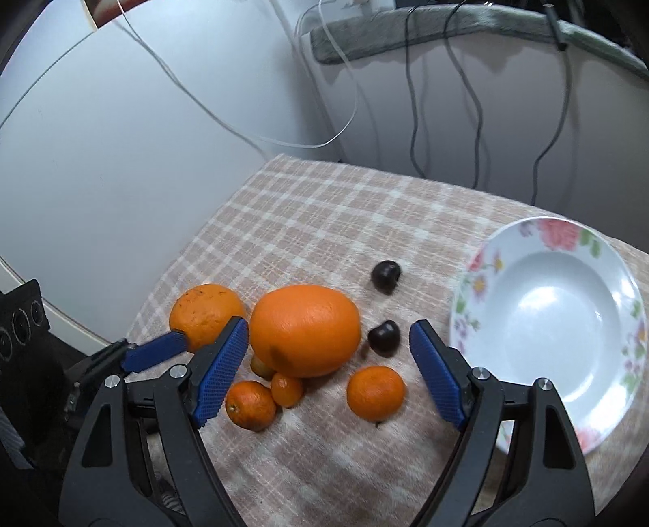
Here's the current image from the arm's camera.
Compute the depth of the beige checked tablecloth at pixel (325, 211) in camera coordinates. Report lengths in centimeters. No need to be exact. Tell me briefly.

It's 28 centimetres away.

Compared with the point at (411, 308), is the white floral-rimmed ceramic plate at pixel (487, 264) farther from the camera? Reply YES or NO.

NO

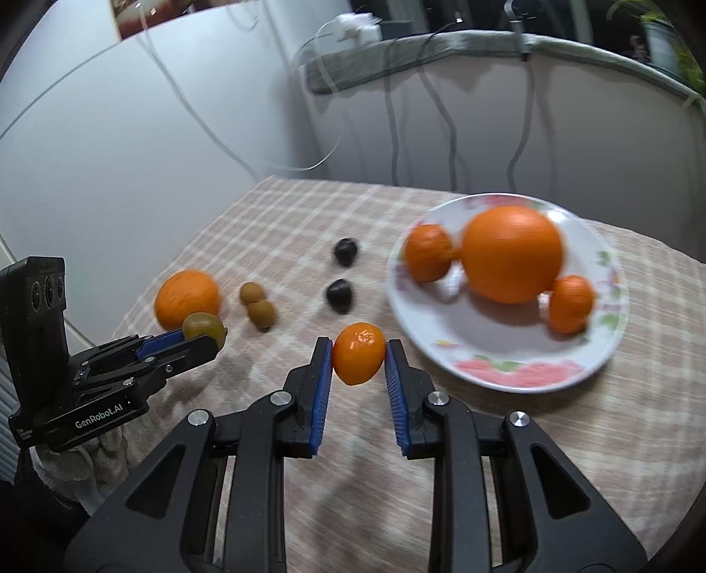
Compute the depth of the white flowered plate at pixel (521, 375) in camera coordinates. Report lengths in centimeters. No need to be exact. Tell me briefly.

It's 12 centimetres away.

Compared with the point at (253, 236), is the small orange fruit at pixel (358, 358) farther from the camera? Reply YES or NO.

NO

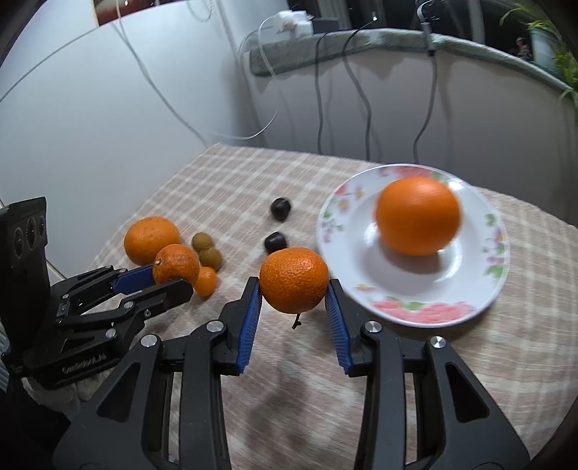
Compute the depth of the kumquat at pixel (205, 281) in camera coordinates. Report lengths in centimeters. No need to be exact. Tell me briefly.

It's 19 centimetres away.

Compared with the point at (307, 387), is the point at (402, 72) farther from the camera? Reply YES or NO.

YES

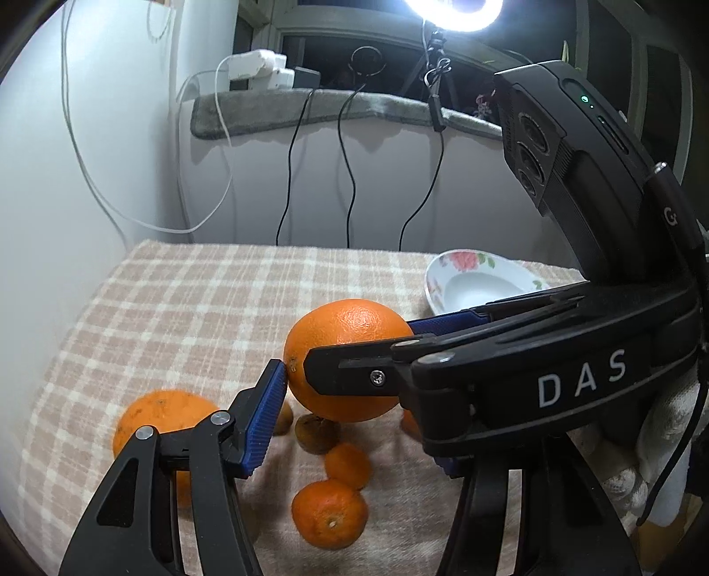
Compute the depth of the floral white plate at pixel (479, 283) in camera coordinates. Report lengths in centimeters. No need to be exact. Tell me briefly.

It's 28 centimetres away.

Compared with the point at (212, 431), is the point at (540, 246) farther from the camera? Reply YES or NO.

YES

